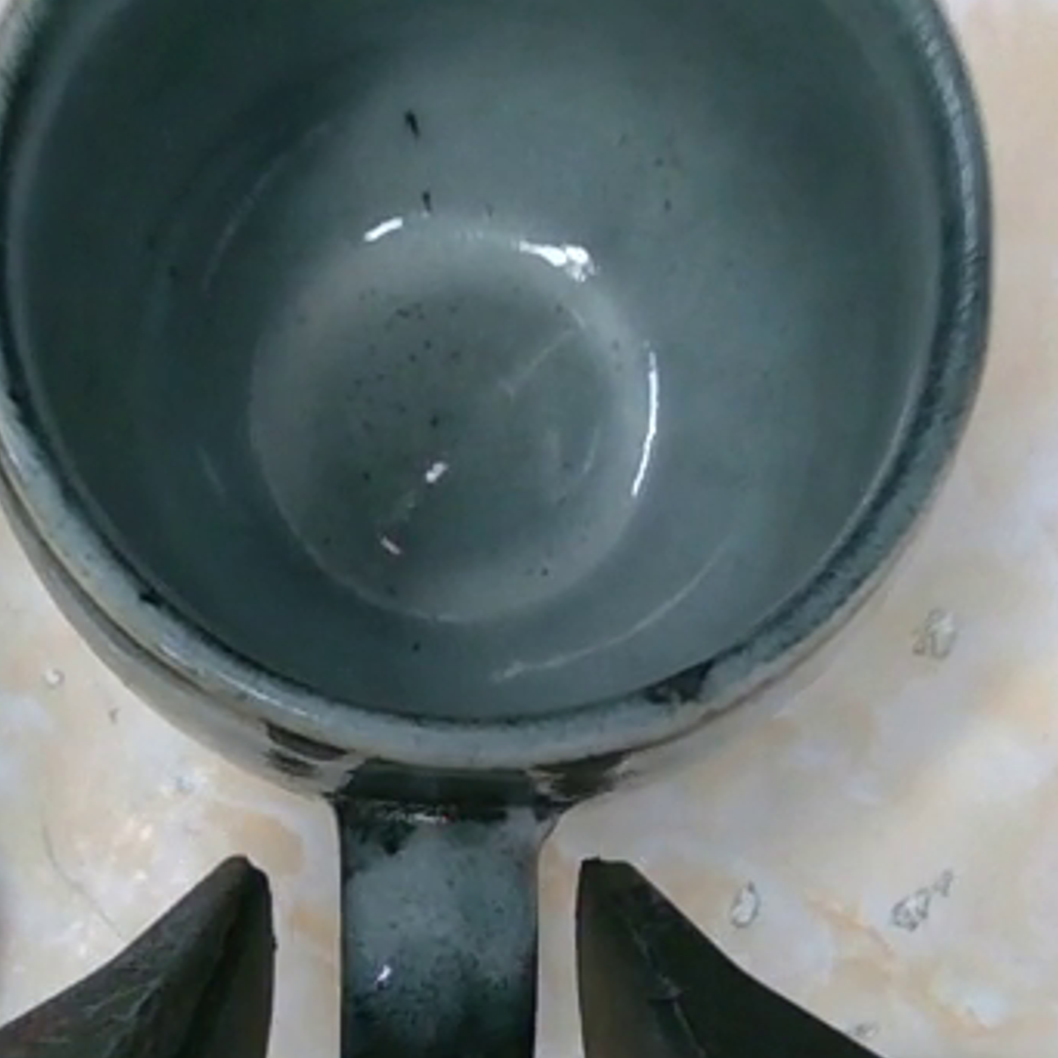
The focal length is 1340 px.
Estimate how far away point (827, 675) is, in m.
0.190
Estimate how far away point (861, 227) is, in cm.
11.4
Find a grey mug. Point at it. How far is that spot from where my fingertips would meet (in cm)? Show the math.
Where the fingertips would meet: pixel (432, 883), depth ≈ 14.9 cm
Grey mug: pixel (471, 239), depth ≈ 13.9 cm
Ahead = object depth - fingertip depth = 13.9 - 14.9 = -1.0 cm
Right of the fingertips ≈ 0.4 cm
Down from the fingertips ≈ -6.8 cm
Straight-line distance = √(ahead² + right² + down²) = √((-1.0)² + 0.4² + (-6.8)²) = 6.9 cm
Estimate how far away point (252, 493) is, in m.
0.138
